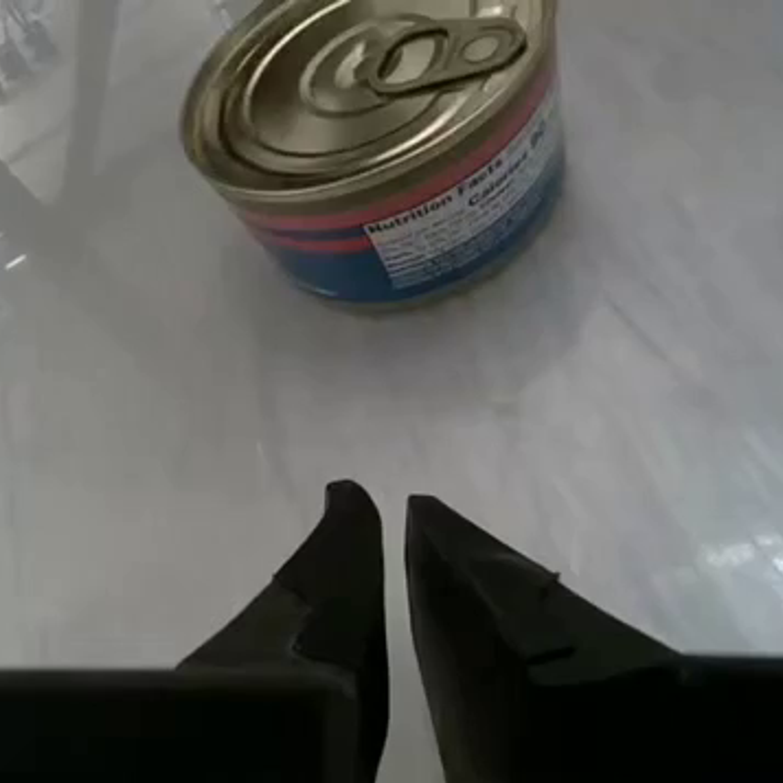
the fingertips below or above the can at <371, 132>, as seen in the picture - below
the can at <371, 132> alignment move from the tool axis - left 0.1 in, then up 2.2 in
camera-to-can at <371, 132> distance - 5.3 in
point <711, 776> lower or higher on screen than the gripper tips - lower
